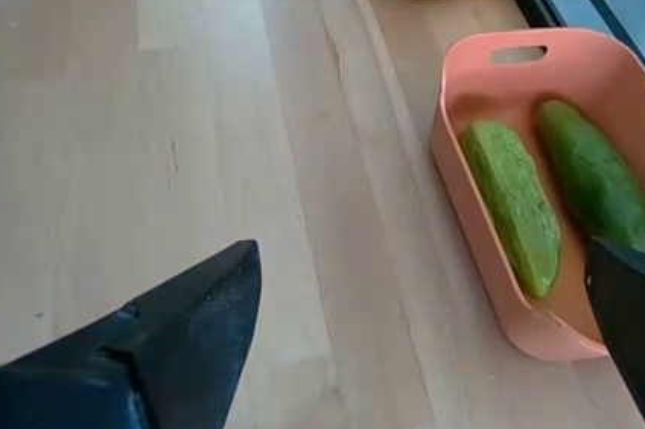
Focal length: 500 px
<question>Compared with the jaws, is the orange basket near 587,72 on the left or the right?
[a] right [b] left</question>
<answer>a</answer>
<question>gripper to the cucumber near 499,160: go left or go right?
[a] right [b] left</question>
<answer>a</answer>
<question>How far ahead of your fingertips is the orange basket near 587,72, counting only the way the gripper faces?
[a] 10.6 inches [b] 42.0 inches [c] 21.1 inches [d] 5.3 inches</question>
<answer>a</answer>
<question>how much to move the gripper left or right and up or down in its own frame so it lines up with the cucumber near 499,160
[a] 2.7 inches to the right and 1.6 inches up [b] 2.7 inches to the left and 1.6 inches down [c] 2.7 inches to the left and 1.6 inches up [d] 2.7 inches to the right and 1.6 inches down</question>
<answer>d</answer>
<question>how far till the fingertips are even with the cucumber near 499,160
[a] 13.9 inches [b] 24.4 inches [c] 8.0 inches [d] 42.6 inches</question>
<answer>c</answer>
